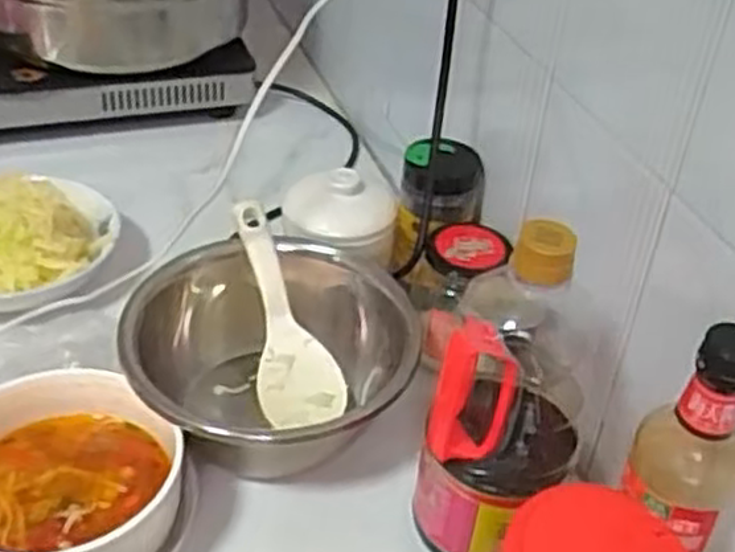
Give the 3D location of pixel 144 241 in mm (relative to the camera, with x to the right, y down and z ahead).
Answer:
(-215, -34, 898)

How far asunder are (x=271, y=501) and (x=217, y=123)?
49.3 cm

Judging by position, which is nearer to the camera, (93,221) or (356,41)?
(93,221)

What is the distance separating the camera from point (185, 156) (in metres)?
1.004

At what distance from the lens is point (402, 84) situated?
3.548 feet

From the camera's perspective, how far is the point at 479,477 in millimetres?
559

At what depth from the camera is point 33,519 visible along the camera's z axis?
1.924ft

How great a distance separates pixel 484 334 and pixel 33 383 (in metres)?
0.309

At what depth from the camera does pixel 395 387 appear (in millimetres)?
632

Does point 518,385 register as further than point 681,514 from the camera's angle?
Yes

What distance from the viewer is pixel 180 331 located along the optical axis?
701 mm

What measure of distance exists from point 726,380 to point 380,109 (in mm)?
751

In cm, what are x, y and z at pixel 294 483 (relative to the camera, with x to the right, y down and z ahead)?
(-5.3, 15.2, 68.0)

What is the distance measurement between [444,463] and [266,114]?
2.042 ft

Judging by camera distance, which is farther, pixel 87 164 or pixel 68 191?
pixel 87 164

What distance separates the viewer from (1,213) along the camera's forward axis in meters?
0.767

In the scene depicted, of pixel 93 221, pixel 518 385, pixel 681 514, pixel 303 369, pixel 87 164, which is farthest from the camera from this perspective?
pixel 87 164

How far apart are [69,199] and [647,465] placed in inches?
22.34

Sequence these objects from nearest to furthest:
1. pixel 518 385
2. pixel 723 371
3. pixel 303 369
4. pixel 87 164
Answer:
pixel 723 371, pixel 518 385, pixel 303 369, pixel 87 164

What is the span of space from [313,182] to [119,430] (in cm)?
26.6

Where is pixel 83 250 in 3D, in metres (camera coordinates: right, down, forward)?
(-0.243, -0.022, 0.798)

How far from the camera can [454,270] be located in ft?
2.271

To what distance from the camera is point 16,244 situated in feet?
2.467
